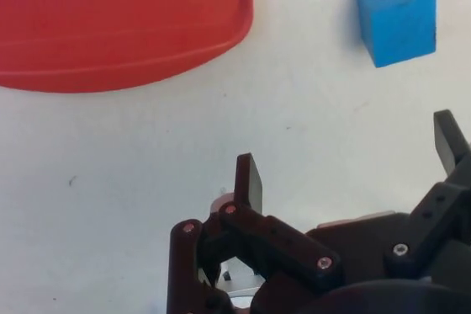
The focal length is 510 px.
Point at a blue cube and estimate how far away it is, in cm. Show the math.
Position in the image: (396, 29)
Edges: (360, 33), (436, 33)
Size in pixels = 436 - 360 = 76 px
Actual size ≈ 6.3 cm
Distance from the camera = focal length * actual size / size in pixels = 510 * 6.3 / 76 = 42.3 cm
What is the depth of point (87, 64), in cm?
40.8
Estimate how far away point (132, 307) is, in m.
0.69
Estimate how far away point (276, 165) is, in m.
0.54
